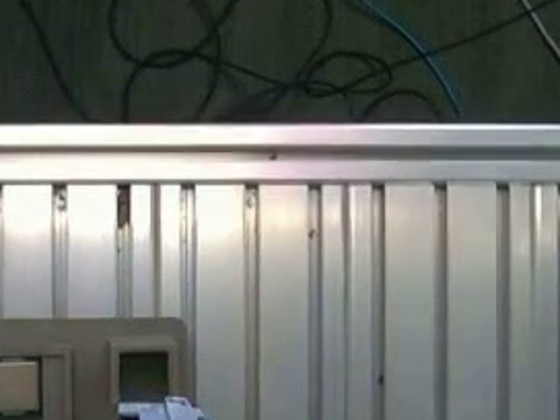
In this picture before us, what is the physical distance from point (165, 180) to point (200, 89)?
2.955 feet

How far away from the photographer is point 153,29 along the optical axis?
1387 mm

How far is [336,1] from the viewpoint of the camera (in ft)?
4.767

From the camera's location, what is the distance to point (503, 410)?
54.2cm

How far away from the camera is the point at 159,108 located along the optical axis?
1.378 m

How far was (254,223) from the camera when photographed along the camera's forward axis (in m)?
0.526

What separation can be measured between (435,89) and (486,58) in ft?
0.338

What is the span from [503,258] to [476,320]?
4.3cm

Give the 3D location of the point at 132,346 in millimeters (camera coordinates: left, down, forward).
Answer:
(84, 78, 460)

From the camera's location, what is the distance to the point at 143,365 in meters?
0.480

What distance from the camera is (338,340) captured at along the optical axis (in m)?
0.525

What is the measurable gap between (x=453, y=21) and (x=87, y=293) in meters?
1.132

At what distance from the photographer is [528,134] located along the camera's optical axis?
0.559 meters

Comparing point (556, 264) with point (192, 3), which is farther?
point (192, 3)

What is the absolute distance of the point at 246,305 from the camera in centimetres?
51.7

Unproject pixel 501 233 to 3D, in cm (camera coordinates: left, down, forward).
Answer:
(-13.8, 1.7, 55.4)

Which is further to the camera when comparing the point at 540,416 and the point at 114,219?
the point at 540,416

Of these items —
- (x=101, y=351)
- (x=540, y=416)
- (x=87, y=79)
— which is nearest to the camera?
(x=101, y=351)

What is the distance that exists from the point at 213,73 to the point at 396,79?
1.011ft

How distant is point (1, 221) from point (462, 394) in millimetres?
311

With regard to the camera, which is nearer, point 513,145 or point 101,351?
point 101,351

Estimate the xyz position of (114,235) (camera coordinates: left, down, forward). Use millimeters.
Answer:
(103, 16, 504)

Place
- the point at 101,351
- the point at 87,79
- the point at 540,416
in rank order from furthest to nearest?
the point at 87,79
the point at 540,416
the point at 101,351
